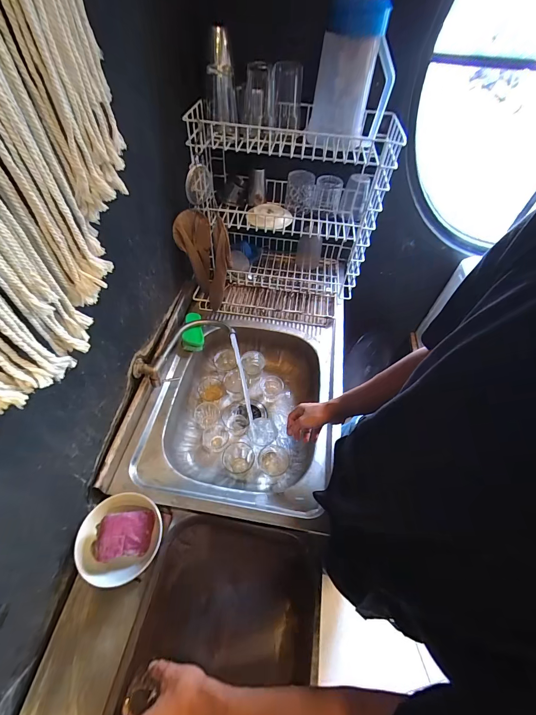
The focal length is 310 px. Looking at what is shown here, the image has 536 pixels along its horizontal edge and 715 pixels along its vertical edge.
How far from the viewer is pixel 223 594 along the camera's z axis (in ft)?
1.88

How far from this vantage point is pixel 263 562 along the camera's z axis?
23.68 inches

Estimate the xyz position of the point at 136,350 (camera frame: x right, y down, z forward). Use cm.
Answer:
(-30.1, -1.6, 70.1)

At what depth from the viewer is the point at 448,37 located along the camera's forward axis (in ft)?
2.52

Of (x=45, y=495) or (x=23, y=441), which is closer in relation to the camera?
(x=23, y=441)

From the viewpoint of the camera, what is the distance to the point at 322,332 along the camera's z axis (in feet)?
3.07

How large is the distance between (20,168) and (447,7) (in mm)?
956

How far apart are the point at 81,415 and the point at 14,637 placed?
32.9 cm

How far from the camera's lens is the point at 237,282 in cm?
102.2

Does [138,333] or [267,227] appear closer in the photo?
[138,333]

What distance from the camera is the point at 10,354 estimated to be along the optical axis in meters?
0.31

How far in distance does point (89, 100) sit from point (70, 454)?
0.50 m

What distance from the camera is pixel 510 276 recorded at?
0.26 metres

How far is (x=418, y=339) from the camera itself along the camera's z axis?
130.7cm

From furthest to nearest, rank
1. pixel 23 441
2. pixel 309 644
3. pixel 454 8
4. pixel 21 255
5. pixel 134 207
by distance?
pixel 454 8 → pixel 134 207 → pixel 309 644 → pixel 23 441 → pixel 21 255

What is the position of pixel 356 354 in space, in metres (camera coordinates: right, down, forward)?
(0.384, -0.014, 1.334)

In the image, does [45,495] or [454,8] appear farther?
[454,8]

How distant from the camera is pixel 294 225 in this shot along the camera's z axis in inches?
33.87

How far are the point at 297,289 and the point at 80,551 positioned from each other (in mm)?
864

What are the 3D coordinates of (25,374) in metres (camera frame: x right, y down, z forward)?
(-0.257, 0.018, 0.325)

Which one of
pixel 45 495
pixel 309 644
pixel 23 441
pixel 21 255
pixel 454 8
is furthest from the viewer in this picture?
pixel 454 8

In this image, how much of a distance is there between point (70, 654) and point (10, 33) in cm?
86.8

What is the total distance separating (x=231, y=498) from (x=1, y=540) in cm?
37.7
